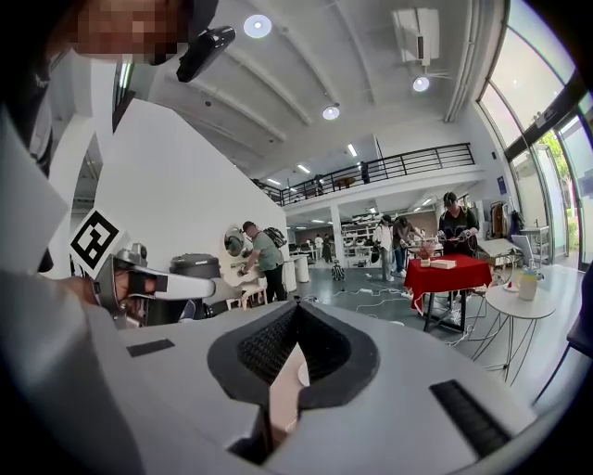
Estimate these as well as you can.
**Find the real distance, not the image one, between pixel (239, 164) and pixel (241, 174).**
5.56 m

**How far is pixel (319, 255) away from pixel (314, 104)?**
7.19 m

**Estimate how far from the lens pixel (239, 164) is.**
7.31 m

